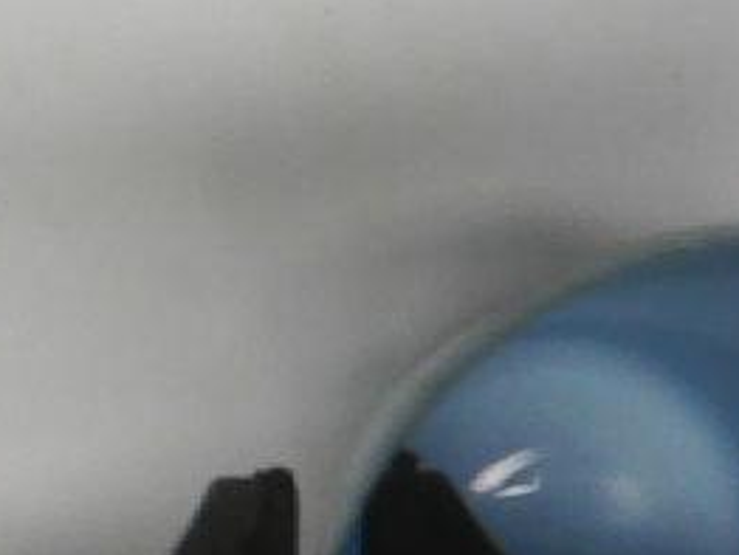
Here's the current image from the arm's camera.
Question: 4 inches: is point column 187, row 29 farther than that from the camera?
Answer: Yes.

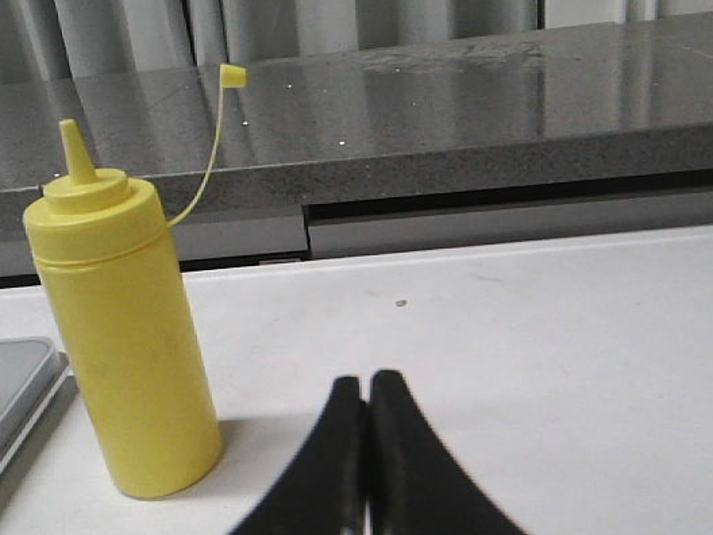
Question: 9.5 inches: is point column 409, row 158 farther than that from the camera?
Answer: Yes.

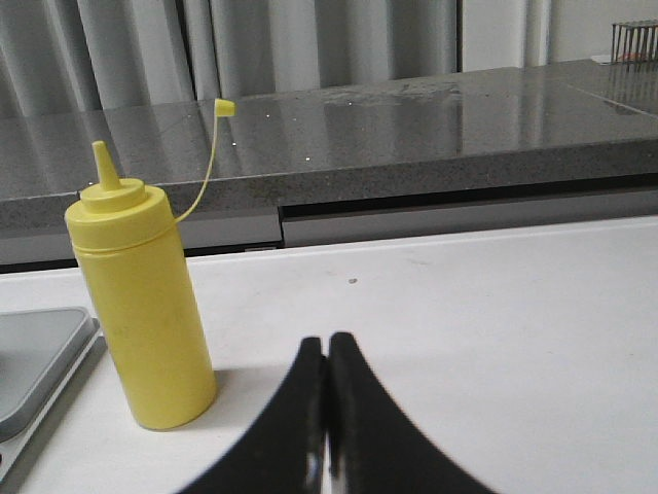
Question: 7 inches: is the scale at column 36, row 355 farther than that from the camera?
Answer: Yes.

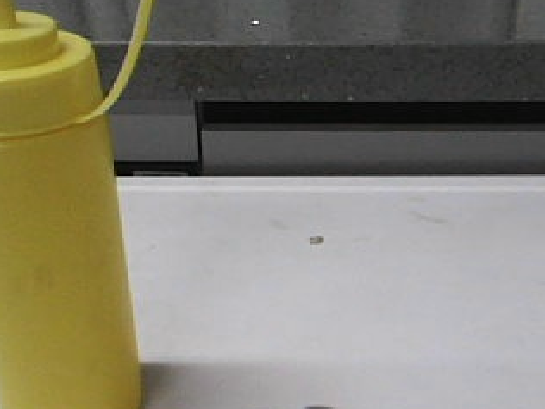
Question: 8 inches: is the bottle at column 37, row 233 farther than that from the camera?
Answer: Yes.

